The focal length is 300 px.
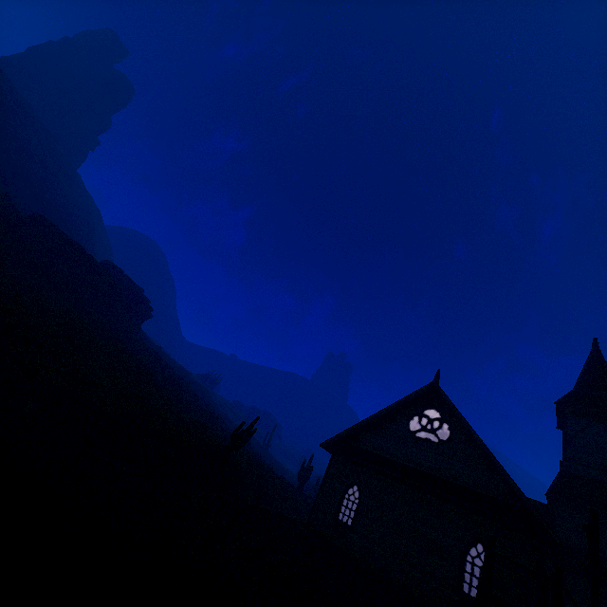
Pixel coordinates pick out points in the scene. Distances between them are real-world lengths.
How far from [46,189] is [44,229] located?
2184 centimetres

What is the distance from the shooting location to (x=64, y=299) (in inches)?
958

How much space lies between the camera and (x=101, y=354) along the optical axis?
1923 cm

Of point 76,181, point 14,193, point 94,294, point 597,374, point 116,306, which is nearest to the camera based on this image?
point 597,374

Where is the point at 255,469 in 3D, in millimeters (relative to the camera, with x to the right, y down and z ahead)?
(-3568, 12329, 22609)

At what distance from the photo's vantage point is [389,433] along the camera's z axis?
17.4m

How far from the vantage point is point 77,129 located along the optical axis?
58.6 metres

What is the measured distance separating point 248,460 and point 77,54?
81.9 m

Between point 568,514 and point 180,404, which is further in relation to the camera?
point 180,404

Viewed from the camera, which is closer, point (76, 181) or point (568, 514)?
point (568, 514)

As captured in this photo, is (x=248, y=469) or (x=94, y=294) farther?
(x=94, y=294)

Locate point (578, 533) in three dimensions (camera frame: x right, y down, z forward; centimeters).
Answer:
(1391, 1165, 1538)

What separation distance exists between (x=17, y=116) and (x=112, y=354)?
48175mm

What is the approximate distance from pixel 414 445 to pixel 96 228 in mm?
67377

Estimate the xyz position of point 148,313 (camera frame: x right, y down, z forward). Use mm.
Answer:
(-21667, 1391, 42406)

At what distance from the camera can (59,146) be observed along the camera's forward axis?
52.1 m

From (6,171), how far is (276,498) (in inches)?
1967

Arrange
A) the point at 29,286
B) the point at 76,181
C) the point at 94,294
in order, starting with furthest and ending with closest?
the point at 76,181 > the point at 94,294 > the point at 29,286

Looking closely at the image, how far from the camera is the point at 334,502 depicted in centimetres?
1659

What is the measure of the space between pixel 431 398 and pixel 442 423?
1357 millimetres

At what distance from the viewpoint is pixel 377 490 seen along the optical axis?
15.9 m

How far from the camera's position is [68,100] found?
57.9m

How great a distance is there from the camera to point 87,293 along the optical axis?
3002cm
